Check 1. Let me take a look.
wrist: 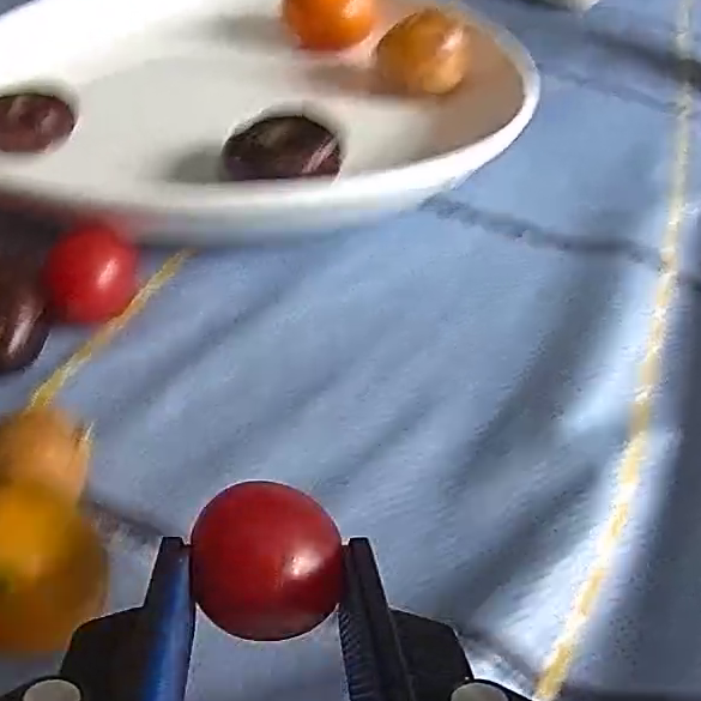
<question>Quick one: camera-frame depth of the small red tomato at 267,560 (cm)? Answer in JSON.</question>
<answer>{"estimate_cm": 10.9}</answer>
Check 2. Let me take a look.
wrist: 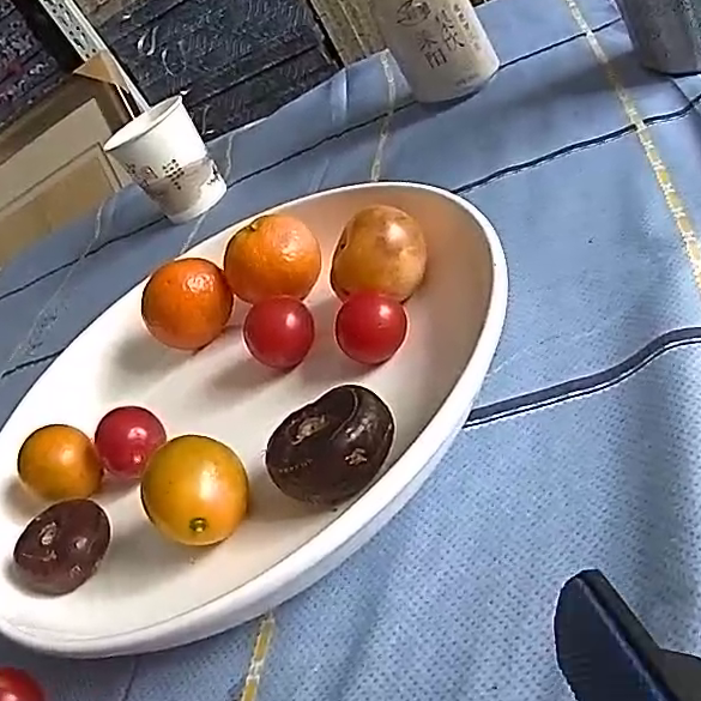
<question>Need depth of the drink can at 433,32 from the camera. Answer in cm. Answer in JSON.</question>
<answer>{"estimate_cm": 42.6}</answer>
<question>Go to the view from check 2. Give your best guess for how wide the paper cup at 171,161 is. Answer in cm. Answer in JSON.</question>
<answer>{"estimate_cm": 6.1}</answer>
